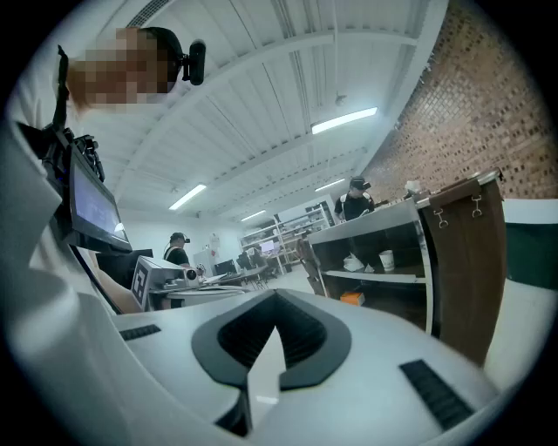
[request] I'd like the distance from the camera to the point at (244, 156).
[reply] 92.4 in from the camera.
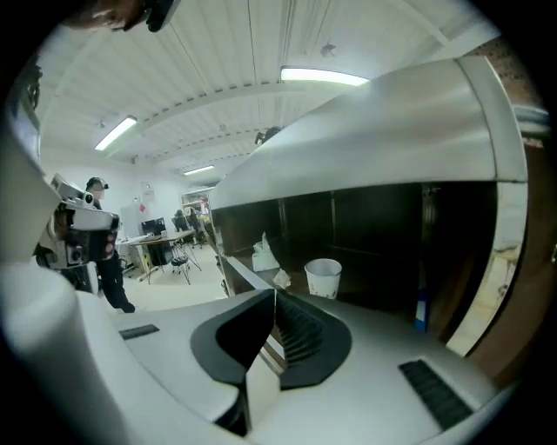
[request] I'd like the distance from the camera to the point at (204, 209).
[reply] 145.6 in from the camera.
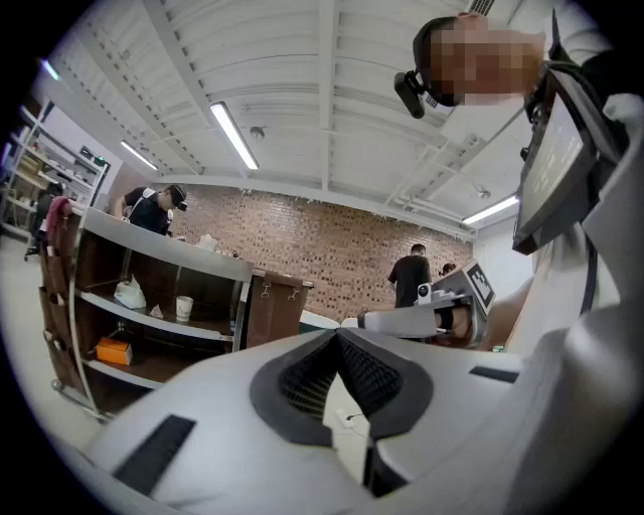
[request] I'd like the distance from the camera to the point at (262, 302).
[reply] 22.8 in from the camera.
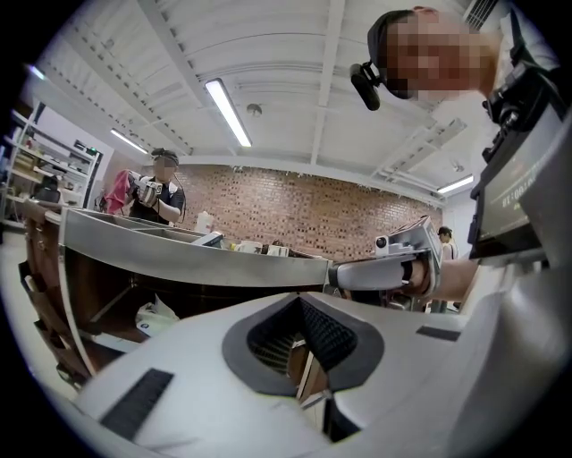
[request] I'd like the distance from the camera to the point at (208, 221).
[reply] 80.8 in from the camera.
